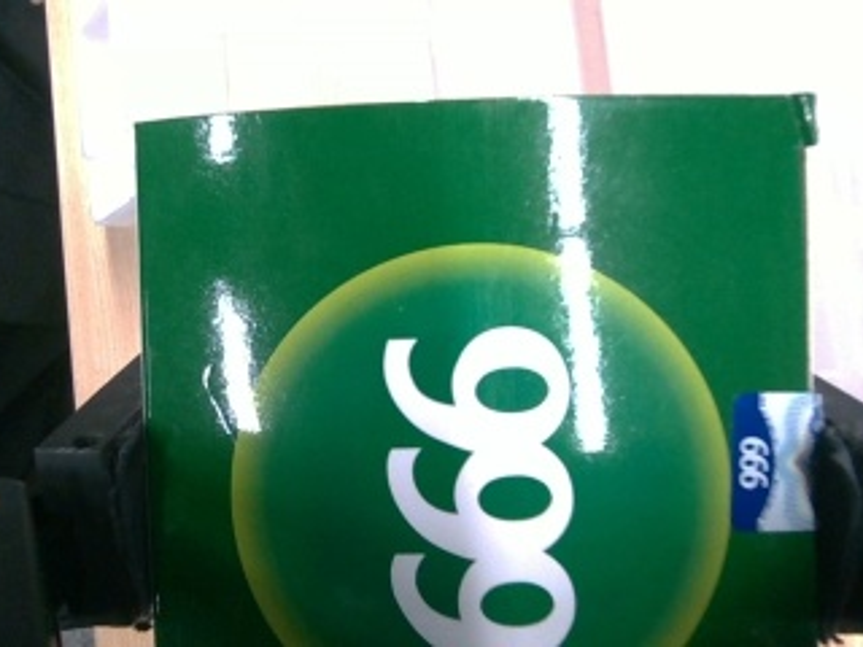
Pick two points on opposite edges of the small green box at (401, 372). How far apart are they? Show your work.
Real size ~ 7.8 cm
Edges: (146, 372), (807, 372)
Size in pixels = 807 - 146 = 661 px
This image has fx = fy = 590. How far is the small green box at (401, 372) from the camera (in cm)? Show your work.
Depth = focal length * real size / size in pixels = 590 * 7.8 / 661 = 7.0 cm
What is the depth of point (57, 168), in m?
0.244
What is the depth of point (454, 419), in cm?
6.7
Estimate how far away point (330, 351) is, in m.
0.067
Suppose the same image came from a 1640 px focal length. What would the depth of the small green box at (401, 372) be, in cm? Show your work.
Depth = focal length * real size / size in pixels = 1640 * 7.8 / 661 = 19.4 cm
